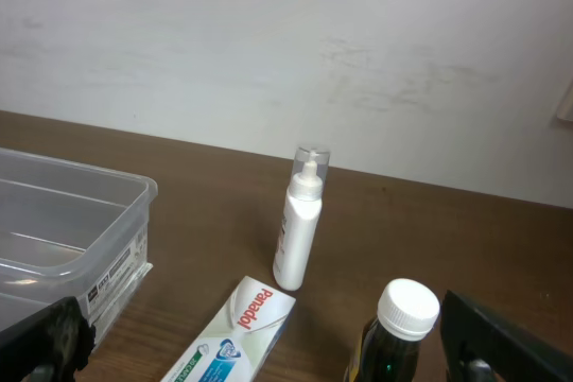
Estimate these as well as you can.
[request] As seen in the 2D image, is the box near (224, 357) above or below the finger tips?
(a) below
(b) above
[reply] a
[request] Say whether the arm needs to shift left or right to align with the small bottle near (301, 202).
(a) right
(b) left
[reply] a
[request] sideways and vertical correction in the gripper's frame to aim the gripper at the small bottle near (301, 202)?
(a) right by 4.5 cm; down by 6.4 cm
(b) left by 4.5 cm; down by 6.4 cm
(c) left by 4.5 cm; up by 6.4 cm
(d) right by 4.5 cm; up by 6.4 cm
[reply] a
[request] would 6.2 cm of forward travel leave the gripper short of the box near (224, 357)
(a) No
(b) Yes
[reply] b
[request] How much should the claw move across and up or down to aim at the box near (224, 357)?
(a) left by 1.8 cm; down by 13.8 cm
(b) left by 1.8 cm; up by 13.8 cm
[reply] a
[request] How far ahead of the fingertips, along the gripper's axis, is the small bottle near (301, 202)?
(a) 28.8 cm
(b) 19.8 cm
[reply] b
